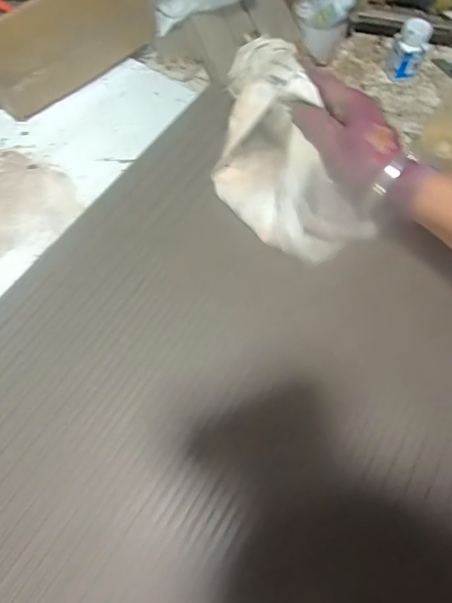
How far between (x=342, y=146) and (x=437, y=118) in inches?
8.19

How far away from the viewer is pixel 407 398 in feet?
1.153

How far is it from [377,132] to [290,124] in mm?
83

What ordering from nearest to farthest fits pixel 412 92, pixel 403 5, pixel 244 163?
pixel 244 163
pixel 412 92
pixel 403 5

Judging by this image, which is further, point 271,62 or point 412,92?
point 412,92

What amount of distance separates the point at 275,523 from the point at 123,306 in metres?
0.220

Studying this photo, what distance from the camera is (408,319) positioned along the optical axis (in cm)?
37.9

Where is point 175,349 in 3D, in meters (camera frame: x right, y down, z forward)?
(-0.044, 0.042, 0.355)

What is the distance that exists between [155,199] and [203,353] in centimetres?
17.4

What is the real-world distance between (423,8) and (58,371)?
828 mm

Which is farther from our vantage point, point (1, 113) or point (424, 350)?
point (1, 113)

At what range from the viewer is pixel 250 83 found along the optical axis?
36.5 cm

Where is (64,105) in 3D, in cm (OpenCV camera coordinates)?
(-22.2, -26.9, 56.3)

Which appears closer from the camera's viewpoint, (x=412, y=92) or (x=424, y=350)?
(x=424, y=350)

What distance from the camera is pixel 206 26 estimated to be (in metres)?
0.634

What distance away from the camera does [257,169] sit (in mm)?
415

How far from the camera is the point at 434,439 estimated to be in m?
0.335

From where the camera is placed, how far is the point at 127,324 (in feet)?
1.195

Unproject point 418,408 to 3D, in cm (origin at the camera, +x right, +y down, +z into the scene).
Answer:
(16.3, 9.1, 34.6)

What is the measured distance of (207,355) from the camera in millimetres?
353

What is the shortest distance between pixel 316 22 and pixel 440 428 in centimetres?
62.1

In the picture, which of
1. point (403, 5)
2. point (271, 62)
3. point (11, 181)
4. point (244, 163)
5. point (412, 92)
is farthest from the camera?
point (403, 5)

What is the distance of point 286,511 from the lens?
31.9 centimetres
